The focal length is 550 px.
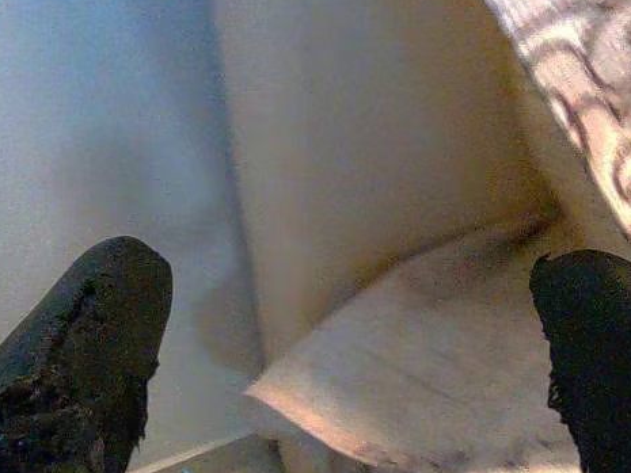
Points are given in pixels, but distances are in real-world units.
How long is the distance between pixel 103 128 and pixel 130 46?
65 millimetres

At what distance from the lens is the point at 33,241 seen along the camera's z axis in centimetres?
43.1

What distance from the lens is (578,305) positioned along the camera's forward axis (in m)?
0.088

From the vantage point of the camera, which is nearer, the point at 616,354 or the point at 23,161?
the point at 616,354

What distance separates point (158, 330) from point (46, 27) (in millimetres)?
300

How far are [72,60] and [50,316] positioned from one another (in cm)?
32.1

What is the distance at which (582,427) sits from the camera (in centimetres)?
8.4

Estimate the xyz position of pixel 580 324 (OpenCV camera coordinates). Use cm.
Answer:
(4.2, 1.4, 8.7)

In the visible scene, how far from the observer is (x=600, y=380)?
82 millimetres

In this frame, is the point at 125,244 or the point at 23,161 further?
the point at 23,161

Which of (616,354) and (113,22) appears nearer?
(616,354)

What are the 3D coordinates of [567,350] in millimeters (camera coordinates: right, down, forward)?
(41, 19, 90)

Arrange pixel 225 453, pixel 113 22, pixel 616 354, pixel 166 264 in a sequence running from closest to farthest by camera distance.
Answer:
pixel 616 354 < pixel 166 264 < pixel 113 22 < pixel 225 453

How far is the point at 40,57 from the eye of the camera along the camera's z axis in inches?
13.19

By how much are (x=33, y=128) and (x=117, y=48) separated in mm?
81

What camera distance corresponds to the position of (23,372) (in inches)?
2.48

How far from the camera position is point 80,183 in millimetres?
410

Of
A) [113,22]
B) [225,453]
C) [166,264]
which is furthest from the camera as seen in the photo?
[225,453]

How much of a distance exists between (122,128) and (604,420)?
14.71 inches

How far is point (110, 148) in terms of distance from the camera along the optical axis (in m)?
0.398

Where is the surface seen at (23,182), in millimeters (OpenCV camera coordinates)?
(-209, -39, 392)

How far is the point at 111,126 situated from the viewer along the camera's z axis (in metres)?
0.387
